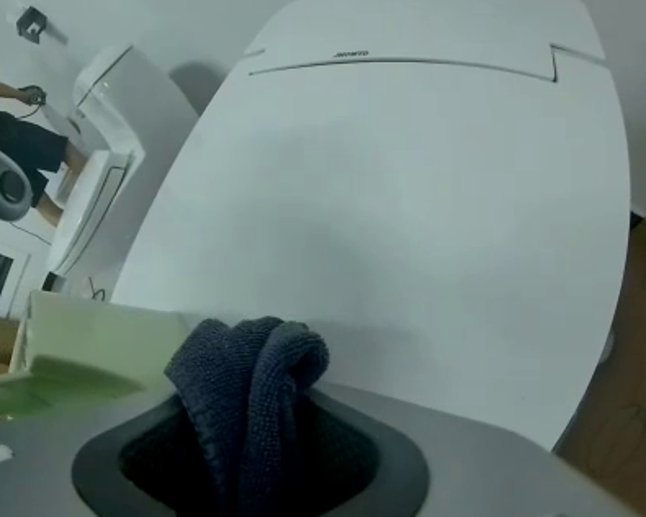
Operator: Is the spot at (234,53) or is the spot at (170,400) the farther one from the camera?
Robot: The spot at (234,53).
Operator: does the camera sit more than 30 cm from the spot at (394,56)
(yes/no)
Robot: No.
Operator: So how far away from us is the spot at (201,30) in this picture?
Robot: ~48.1 cm.
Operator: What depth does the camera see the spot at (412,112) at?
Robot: ~15.6 cm.
